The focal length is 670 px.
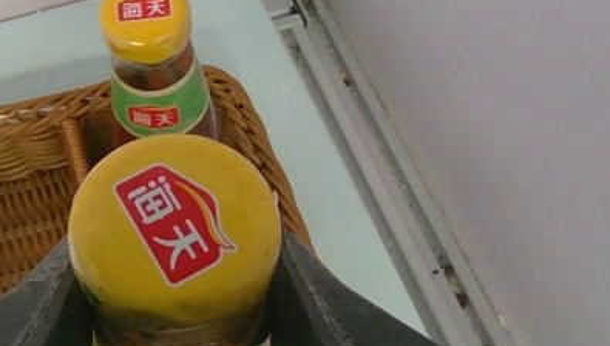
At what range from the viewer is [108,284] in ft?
0.321

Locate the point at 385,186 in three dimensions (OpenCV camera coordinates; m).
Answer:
(0.053, 0.009, 0.480)

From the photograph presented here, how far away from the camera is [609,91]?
0.315m

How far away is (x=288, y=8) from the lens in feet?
1.728

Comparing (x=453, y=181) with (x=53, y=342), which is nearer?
(x=53, y=342)

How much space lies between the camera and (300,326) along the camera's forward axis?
91 millimetres

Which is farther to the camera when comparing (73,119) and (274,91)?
(274,91)

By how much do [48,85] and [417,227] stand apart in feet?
0.907

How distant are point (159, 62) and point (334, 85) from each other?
0.964 feet

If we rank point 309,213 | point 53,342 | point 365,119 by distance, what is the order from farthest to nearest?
1. point 365,119
2. point 309,213
3. point 53,342

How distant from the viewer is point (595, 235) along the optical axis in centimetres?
35.4

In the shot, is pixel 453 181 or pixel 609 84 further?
pixel 453 181

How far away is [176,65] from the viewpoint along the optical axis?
24.9 centimetres

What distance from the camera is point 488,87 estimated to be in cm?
39.8

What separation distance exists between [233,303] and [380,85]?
434 millimetres

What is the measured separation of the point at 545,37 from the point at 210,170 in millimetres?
273

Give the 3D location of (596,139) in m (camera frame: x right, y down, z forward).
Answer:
(0.131, -0.015, 0.332)

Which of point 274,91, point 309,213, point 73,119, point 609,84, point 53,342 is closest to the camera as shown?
point 53,342

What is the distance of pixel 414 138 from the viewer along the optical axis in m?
0.496

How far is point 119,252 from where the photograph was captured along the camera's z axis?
99 millimetres

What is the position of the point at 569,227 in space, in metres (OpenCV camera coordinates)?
(0.133, 0.028, 0.370)

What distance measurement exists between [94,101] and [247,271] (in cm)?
29.6

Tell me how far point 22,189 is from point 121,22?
210 mm
